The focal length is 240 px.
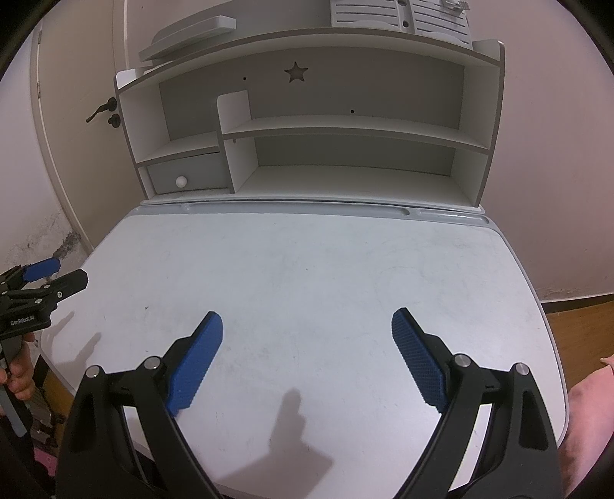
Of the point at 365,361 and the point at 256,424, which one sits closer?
the point at 256,424

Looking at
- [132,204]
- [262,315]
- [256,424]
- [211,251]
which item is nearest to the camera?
[256,424]

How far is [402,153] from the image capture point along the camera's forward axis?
47.0 centimetres

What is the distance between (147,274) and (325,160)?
433 millimetres

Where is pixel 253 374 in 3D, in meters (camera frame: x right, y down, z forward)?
(-0.049, 0.109, 0.186)

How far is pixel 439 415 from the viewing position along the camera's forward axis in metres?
0.14

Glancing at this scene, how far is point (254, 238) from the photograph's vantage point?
1.088 ft

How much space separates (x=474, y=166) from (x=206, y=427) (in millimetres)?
563

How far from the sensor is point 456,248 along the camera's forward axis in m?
0.29

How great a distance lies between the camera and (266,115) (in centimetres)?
46.0

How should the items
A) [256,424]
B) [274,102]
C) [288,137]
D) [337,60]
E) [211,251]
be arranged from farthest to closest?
1. [288,137]
2. [274,102]
3. [337,60]
4. [211,251]
5. [256,424]

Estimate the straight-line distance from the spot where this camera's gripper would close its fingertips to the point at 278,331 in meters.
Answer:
0.10

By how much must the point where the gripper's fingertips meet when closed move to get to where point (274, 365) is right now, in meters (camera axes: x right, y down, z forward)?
(-0.031, 0.066, 0.064)

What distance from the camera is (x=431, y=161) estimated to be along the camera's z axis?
468 millimetres

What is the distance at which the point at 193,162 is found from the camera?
16.49 inches

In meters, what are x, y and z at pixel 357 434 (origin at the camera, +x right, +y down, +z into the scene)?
(0.039, 0.143, 0.141)

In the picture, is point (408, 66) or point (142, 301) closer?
point (142, 301)

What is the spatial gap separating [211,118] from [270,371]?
553mm

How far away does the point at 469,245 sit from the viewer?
11.52 inches

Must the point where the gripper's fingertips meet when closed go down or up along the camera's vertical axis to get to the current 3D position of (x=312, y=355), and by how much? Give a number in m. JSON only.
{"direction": "down", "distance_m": 0.057}

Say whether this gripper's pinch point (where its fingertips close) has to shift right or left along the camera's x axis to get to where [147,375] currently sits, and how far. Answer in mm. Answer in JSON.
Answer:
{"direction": "left", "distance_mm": 56}

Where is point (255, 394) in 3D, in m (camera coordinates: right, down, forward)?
(-0.045, 0.122, 0.172)

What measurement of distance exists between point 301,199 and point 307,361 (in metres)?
0.28

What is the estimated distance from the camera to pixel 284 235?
0.33 metres

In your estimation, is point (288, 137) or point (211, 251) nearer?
point (211, 251)

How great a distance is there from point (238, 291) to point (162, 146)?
0.49 m

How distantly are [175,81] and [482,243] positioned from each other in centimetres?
73.9
